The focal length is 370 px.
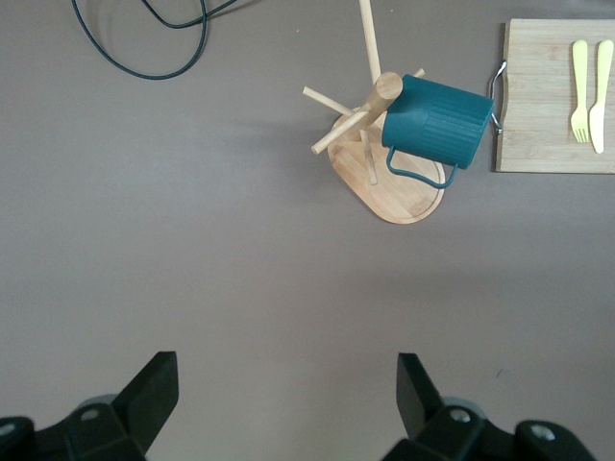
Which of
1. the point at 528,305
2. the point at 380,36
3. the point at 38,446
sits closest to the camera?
the point at 38,446

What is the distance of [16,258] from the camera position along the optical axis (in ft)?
2.121

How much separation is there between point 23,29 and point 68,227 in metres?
0.329

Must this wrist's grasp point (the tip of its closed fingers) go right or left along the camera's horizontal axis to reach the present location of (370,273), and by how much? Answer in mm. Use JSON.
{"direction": "right", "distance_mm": 114}

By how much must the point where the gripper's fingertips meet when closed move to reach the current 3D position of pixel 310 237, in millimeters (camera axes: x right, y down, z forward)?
(11, -57, 477)

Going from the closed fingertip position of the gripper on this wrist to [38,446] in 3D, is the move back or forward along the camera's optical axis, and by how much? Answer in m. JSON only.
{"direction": "back", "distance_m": 0.062}

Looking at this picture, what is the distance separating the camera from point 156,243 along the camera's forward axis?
643 millimetres

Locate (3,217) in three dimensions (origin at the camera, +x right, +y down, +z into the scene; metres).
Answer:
(-0.532, -0.029, 0.639)

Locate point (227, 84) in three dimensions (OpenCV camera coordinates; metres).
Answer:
(-0.138, -0.248, 0.615)

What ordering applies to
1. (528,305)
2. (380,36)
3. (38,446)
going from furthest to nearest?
(528,305) → (380,36) → (38,446)

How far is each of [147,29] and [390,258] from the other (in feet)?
1.829

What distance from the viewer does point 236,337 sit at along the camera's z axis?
66.1 centimetres

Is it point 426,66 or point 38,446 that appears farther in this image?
point 426,66

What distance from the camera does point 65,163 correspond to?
0.630 meters

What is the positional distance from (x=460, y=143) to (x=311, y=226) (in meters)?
0.327

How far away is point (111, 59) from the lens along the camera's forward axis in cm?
61.0

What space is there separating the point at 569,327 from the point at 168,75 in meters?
0.819

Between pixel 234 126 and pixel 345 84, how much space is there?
19.6 centimetres

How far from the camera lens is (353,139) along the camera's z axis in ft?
2.013

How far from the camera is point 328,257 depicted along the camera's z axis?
645 millimetres

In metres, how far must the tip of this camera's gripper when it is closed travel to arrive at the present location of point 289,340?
0.513

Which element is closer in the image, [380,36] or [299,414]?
[380,36]

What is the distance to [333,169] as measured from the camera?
2.066 ft

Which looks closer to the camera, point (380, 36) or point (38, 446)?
point (38, 446)

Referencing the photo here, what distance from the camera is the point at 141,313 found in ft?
2.154

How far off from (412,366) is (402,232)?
0.520m

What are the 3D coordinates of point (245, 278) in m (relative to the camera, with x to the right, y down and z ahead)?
(-0.113, 0.076, 0.649)
